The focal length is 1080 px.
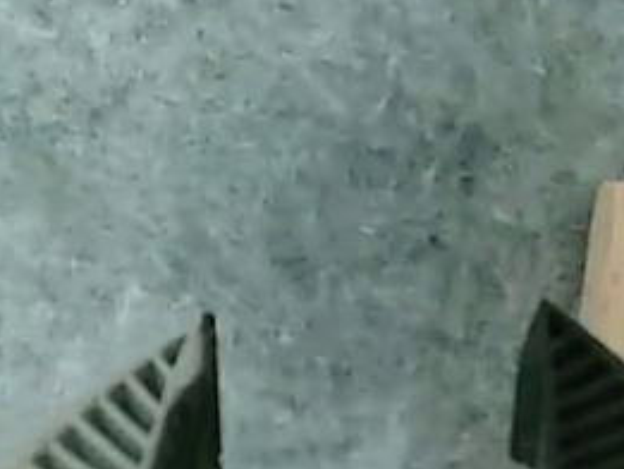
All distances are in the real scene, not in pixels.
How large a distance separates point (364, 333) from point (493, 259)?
0.022 meters

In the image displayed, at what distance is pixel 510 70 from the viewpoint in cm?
16.3

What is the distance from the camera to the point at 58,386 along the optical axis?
159mm

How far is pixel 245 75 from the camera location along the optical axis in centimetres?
16.1

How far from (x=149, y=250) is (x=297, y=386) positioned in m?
0.030

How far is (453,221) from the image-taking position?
16.2 centimetres

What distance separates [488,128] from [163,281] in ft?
0.176

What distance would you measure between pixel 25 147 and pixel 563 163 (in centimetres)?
8.0

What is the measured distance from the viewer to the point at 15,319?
0.158 metres

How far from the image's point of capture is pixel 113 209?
159mm

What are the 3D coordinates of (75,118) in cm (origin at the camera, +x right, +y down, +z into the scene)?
(-3.5, -1.7, 15.9)

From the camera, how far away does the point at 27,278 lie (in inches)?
6.25

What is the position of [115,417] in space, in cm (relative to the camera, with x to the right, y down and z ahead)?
(-1.9, 1.8, 10.7)

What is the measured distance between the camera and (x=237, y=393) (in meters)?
0.160

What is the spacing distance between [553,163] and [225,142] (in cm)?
5.0

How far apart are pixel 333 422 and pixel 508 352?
28mm

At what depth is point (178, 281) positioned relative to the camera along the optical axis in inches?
6.29

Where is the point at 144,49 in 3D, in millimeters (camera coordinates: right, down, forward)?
(-25, -28, 160)
